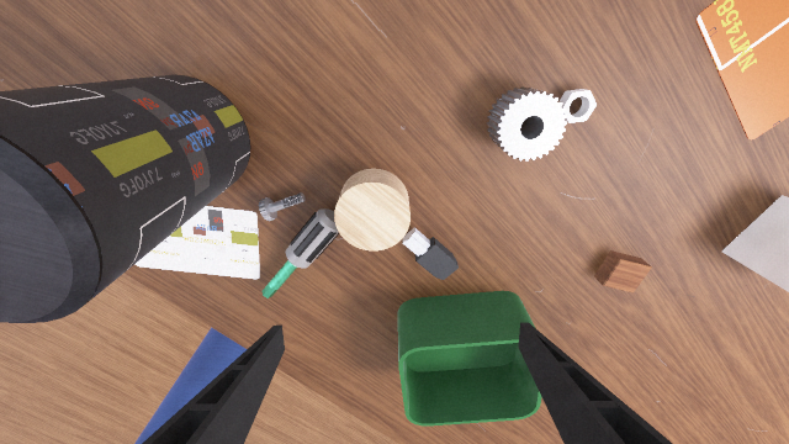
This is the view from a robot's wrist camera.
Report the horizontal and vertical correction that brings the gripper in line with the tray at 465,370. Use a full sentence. The offset is 0.055 metres to the right and 0.124 metres down.
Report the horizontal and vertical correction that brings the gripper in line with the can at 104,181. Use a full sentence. The offset is 0.086 metres to the left and 0.055 metres up.
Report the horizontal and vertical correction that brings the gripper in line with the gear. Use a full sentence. The offset is 0.073 metres to the right and 0.070 metres up.
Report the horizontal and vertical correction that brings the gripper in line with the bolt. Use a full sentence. The offset is 0.075 metres to the left and 0.025 metres up.
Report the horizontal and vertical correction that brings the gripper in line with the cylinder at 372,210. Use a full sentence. The offset is 0.015 metres to the left and 0.025 metres up.
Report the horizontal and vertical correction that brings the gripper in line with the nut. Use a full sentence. The offset is 0.103 metres to the right and 0.081 metres up.
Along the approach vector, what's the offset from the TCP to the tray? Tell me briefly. The tray is 0.136 metres ahead.
